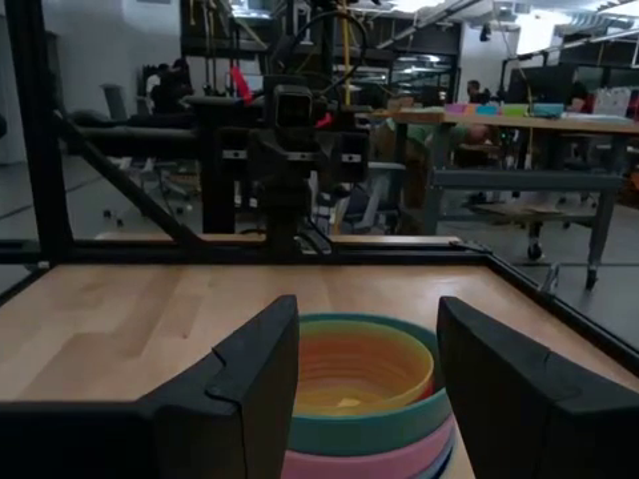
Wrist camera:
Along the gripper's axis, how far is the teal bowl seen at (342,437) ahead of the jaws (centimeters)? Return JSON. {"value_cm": 7.5}
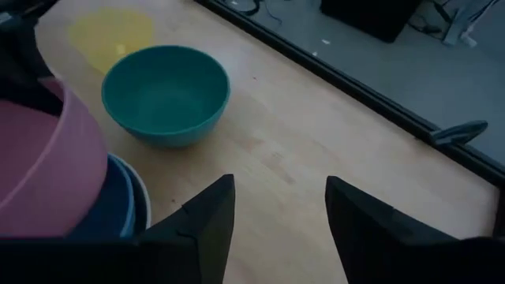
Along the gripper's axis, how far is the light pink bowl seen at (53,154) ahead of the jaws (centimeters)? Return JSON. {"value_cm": 4.3}
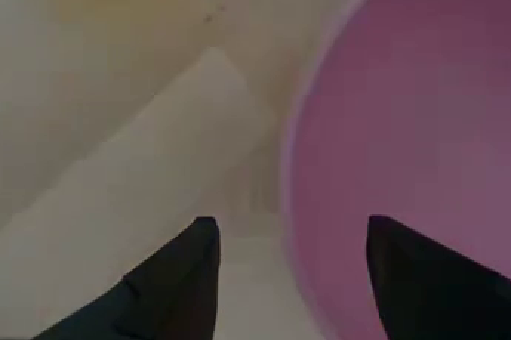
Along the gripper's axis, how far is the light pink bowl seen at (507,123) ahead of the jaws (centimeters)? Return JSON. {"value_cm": 9.7}
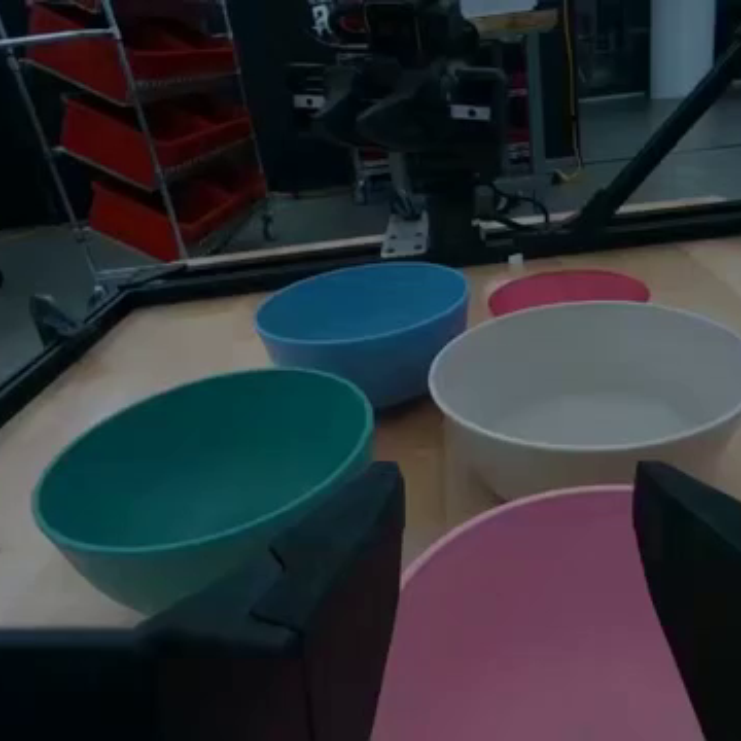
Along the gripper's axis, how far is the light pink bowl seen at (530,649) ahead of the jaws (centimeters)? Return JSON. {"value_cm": 10.2}
